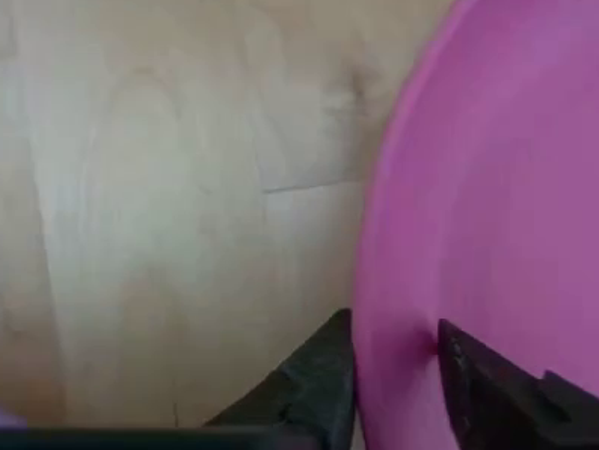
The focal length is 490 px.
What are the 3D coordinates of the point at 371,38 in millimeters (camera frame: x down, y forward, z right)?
(-41, 108, 16)

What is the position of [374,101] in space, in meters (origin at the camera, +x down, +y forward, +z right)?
(-0.027, 0.107, 0.017)

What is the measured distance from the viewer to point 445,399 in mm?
94

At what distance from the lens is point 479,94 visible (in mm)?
103

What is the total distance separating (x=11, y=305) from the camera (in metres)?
0.101

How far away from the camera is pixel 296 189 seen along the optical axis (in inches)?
4.14

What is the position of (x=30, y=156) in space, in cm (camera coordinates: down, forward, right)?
(-1.4, 10.3, -5.4)

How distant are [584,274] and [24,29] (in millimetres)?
131

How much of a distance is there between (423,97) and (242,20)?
0.042 m

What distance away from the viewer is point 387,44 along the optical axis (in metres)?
0.108

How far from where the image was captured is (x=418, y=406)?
9.6 cm

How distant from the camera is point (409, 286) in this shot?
99 mm

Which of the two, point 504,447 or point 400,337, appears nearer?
point 504,447

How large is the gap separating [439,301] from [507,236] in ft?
0.071

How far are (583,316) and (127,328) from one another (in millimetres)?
100

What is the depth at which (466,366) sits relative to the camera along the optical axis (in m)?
0.079

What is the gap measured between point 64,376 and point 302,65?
0.265ft

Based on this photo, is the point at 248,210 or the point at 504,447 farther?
the point at 248,210

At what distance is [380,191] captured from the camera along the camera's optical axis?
9.4cm

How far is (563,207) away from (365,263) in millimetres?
51

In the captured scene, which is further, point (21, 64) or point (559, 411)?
point (21, 64)
